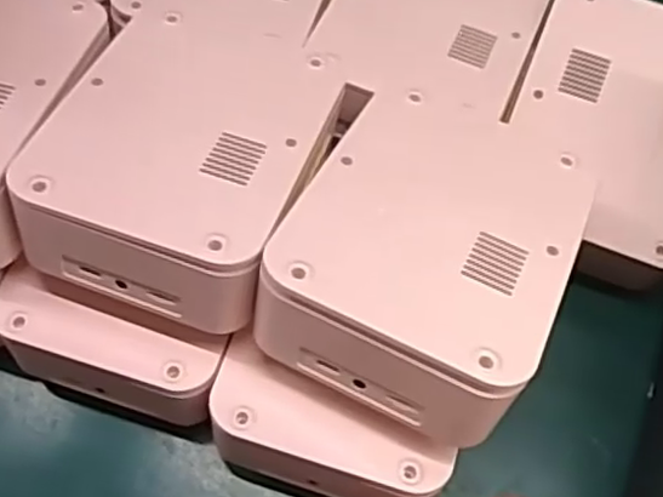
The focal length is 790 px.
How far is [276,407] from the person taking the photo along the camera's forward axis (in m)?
0.308

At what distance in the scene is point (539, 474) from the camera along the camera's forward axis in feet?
1.186

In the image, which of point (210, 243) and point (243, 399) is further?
point (243, 399)

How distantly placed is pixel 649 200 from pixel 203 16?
221mm

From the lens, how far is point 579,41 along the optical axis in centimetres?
38.9

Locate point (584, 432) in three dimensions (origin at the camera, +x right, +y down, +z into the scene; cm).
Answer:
(11.8, 8.6, 37.2)

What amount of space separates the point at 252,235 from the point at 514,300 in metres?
0.092

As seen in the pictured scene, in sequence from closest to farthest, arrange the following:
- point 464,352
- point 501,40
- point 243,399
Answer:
point 464,352 < point 243,399 < point 501,40

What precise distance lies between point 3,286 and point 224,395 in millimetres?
104

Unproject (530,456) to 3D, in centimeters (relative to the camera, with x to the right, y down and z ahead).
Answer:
(9.1, 9.6, 36.5)

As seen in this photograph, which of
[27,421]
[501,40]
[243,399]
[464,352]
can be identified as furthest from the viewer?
[501,40]

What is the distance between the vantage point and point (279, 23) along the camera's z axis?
37.9 cm

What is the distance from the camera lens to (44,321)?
317 mm

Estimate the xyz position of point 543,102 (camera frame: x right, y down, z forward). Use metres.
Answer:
(0.099, -0.068, 0.379)

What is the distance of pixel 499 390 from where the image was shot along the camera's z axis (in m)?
0.254

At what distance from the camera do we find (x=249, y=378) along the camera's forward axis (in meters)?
0.311

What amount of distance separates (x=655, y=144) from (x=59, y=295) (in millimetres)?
274

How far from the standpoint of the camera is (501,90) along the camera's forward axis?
1.233ft

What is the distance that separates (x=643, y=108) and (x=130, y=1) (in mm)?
246

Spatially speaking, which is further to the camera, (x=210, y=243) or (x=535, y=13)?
(x=535, y=13)

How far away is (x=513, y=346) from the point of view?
259 millimetres

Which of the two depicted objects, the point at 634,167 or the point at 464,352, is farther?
the point at 634,167

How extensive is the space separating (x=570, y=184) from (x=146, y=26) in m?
0.194
